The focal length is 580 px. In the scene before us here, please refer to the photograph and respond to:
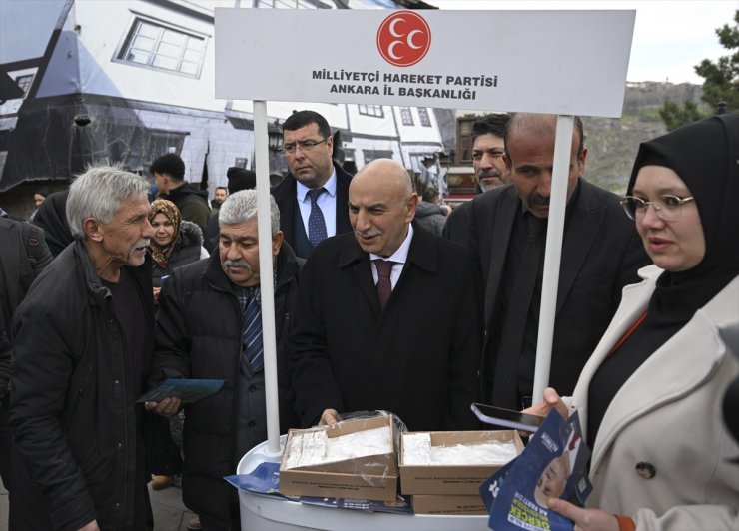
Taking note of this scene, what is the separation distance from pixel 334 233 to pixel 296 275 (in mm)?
1118

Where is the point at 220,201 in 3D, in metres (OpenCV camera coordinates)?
(-2.26, -0.97, 8.81)

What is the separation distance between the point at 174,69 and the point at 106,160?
741cm

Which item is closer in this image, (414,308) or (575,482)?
(575,482)

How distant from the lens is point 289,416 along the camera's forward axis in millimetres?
2582

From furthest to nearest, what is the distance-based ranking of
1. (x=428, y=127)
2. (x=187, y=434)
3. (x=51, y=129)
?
1. (x=428, y=127)
2. (x=51, y=129)
3. (x=187, y=434)

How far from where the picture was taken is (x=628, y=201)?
159cm

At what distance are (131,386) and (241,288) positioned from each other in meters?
0.61

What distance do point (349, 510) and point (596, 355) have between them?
837mm

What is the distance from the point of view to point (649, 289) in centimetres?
169

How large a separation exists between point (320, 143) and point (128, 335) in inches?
78.4

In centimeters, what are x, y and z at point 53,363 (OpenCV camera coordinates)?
(-112, 35, 206)

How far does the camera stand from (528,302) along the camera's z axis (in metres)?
2.25

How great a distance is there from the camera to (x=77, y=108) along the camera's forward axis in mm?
7828

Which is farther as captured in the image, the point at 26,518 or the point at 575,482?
the point at 26,518

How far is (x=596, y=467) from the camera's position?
1516 millimetres

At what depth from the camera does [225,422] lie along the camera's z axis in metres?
2.50

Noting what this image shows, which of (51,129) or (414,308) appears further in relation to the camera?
(51,129)

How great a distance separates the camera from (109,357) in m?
2.23

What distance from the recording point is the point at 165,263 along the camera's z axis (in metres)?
4.28

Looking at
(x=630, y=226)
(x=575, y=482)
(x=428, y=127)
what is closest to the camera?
(x=575, y=482)

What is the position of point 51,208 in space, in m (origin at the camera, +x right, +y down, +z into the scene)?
(-2.23, -0.40, 4.08)

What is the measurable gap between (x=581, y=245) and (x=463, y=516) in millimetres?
1131
